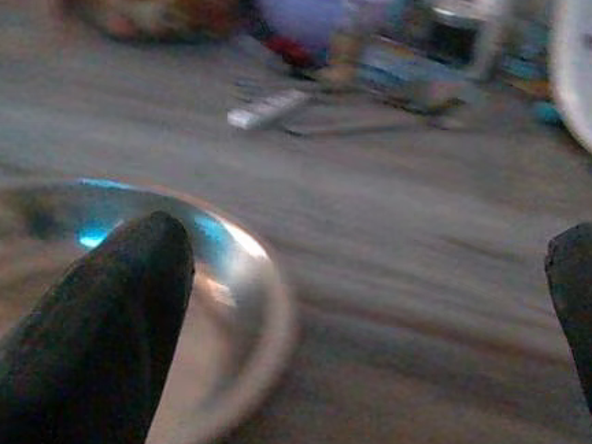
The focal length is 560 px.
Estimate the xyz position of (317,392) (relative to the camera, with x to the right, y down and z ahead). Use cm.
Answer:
(0.7, 5.6, 18.3)

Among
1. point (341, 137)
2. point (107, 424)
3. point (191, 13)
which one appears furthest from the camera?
point (191, 13)

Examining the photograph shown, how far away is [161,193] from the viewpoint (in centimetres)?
22.7

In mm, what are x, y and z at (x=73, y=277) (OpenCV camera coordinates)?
(-29, 7, 75)

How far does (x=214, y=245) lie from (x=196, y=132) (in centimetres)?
14.5

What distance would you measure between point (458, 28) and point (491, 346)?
389 mm

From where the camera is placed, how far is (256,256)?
20.7 cm

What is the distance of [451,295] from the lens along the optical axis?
24.0cm

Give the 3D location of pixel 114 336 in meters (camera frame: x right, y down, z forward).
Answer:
(-0.022, 0.014, 0.071)

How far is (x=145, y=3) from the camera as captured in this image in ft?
1.490

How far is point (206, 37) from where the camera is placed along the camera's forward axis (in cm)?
50.1

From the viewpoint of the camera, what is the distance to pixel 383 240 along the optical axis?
269 millimetres

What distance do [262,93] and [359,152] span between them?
4.02 inches

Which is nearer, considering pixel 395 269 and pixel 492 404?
pixel 492 404

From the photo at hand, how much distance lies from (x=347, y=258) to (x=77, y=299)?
18.9 cm

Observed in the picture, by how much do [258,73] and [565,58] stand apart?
9.06 inches

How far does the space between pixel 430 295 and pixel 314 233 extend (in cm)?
6.2

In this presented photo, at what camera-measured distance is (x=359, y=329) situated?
0.212m

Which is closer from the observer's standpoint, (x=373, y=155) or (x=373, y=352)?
(x=373, y=352)

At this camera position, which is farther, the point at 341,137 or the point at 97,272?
the point at 341,137

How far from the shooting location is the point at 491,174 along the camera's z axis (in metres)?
0.358

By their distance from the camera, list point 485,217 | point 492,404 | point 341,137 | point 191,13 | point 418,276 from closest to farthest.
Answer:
point 492,404, point 418,276, point 485,217, point 341,137, point 191,13

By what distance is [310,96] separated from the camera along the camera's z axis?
1.379 feet
